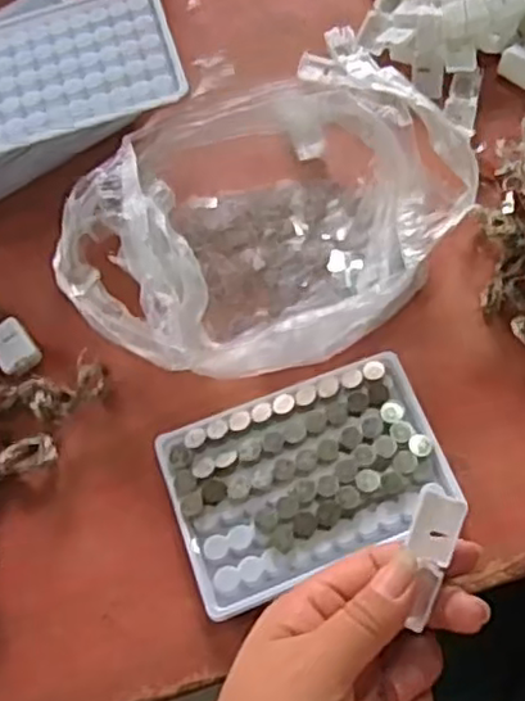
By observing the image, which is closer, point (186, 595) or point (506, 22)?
point (186, 595)

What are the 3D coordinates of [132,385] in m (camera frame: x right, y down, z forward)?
(-0.066, 0.019, 0.434)

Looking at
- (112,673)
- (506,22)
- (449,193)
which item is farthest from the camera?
(506,22)

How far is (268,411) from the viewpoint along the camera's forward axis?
40.9 centimetres

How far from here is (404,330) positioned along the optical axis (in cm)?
43.7

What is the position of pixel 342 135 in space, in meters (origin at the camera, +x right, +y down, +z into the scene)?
(0.047, -0.125, 0.473)

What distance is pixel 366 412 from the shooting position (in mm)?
403

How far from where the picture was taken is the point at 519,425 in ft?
1.33

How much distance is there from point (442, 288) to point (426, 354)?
0.136ft

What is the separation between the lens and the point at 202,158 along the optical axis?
0.50m

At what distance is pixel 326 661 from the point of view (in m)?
0.29

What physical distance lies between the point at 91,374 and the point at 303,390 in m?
0.11

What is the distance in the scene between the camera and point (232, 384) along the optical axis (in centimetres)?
43.5

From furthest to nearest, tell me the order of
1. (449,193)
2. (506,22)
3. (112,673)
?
(506,22)
(449,193)
(112,673)

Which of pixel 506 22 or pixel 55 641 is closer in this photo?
pixel 55 641

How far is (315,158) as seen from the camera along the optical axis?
48.9 centimetres

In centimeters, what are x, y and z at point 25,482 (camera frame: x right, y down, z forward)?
(-11.7, 6.6, 42.4)

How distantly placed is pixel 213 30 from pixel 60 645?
38.7 cm

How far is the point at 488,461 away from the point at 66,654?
0.22 m

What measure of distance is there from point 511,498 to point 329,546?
3.65 inches

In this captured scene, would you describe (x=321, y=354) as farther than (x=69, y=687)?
Yes

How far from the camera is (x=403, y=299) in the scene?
439 millimetres

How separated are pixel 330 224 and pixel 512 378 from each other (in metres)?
0.14
